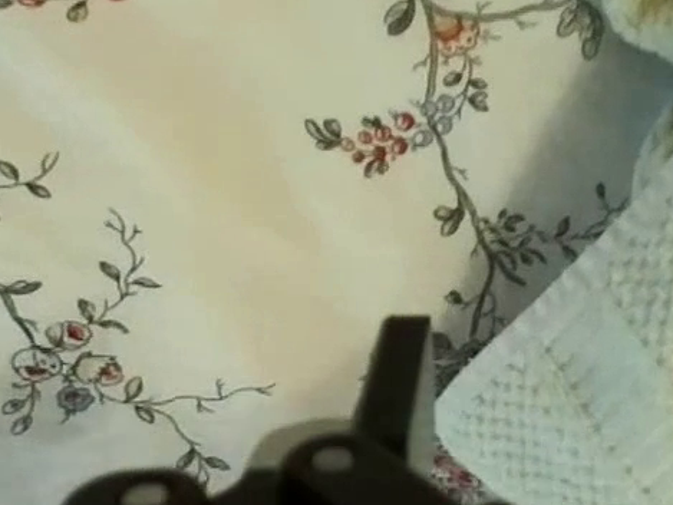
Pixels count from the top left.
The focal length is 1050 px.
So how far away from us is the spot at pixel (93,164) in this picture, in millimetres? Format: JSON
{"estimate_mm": 246}
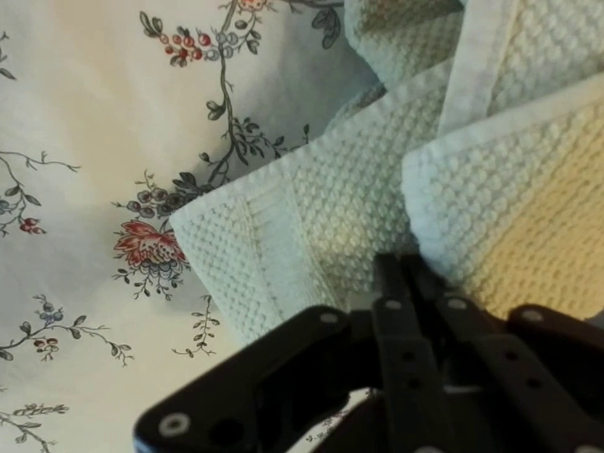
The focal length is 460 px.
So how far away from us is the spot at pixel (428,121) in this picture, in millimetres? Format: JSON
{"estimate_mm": 159}
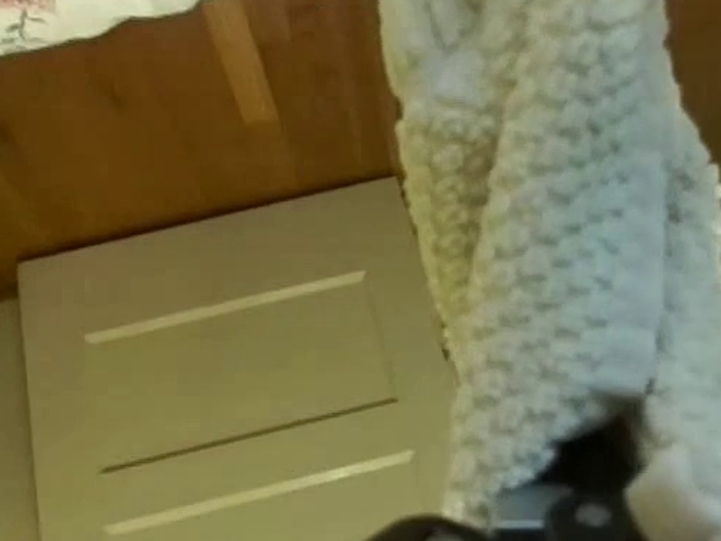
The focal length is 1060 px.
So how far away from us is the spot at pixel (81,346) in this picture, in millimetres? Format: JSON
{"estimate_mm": 1844}
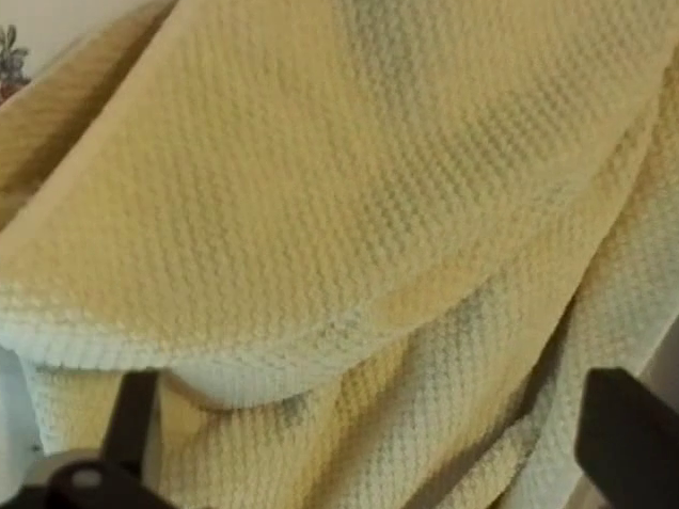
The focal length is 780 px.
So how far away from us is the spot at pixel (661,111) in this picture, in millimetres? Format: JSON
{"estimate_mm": 286}
